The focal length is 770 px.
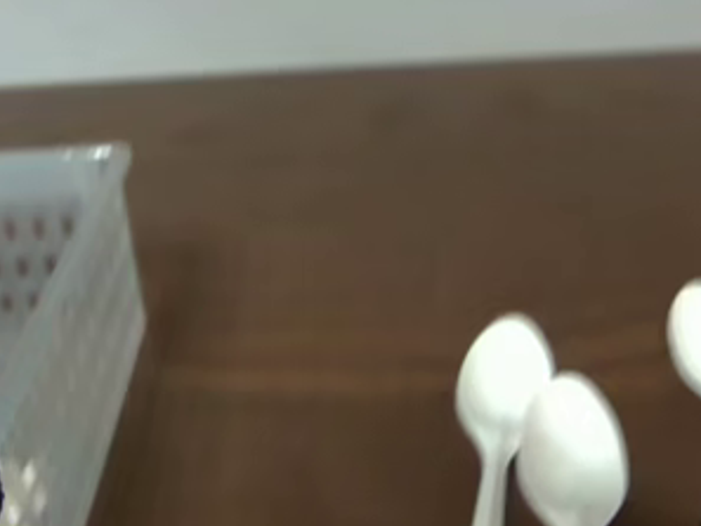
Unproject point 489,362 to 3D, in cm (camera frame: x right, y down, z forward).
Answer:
(5.6, 4.0, 31.4)

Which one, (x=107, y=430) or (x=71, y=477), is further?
(x=107, y=430)

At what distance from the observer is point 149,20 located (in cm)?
57.8

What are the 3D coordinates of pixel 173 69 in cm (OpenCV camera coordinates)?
(-14.2, -15.6, 60.6)

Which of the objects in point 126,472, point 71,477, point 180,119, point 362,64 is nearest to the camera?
point 71,477

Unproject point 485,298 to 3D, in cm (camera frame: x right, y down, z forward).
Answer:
(6.5, 1.6, 37.2)

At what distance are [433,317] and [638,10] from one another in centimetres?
35.1

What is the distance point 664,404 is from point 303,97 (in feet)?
1.159

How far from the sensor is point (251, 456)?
307mm

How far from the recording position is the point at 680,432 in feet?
0.983

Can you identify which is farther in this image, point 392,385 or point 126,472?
point 392,385

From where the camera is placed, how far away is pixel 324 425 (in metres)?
0.316

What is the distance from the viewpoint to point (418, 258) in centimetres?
40.2

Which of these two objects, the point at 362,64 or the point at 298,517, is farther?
the point at 362,64

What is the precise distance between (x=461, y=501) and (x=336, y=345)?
3.82 inches

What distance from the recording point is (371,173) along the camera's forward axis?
18.59 inches

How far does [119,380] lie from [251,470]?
7.2cm

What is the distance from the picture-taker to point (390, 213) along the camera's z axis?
17.20 inches

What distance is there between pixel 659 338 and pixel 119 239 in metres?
0.238

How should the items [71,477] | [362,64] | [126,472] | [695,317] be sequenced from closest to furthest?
[71,477] → [126,472] → [695,317] → [362,64]

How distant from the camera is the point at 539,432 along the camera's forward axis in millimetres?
290

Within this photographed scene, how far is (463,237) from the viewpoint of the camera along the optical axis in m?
0.412

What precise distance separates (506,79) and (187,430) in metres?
0.373
